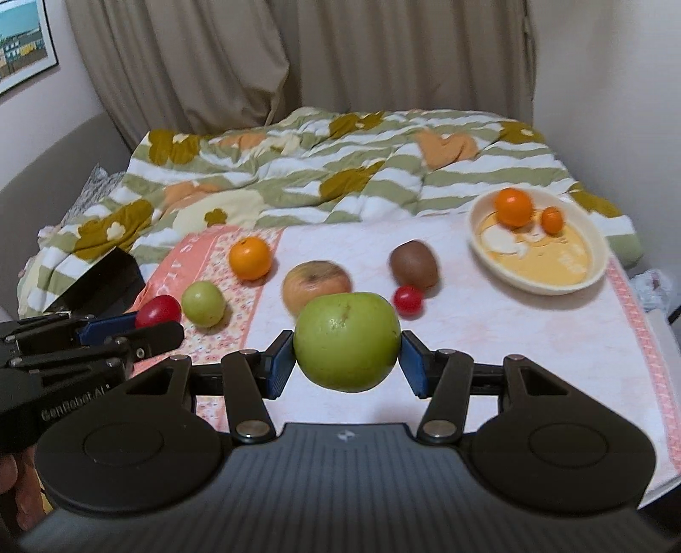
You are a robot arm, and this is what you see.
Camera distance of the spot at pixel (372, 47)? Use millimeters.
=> roughly 1173 mm
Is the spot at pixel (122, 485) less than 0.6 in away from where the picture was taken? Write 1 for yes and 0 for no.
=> 0
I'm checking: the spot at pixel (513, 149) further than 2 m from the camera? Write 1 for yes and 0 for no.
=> 0
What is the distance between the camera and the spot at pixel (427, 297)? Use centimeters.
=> roughly 34.3 cm
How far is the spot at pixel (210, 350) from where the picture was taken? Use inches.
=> roughly 13.1 in
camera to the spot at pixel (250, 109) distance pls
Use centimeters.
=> roughly 133.6 cm
